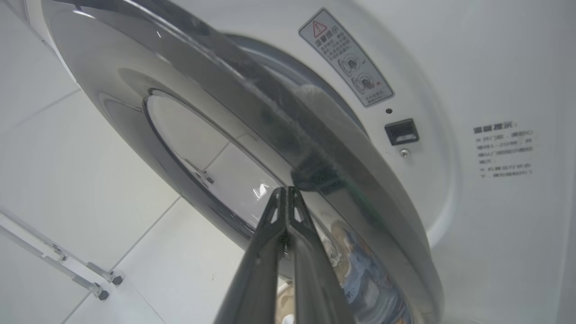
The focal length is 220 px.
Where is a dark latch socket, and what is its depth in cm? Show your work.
Pixel: (401, 132)
Endpoints: (388, 136), (416, 129)
Span in the image = sqrt((416 - 388)**2 + (136 - 129)**2) = 29 px
True span ~ 2.2 cm
Depth = focal length * true span / span in the image = 220 * 2.2 / 29 = 16.7 cm
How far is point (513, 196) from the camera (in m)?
0.157
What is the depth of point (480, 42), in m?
0.115
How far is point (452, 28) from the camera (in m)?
0.117
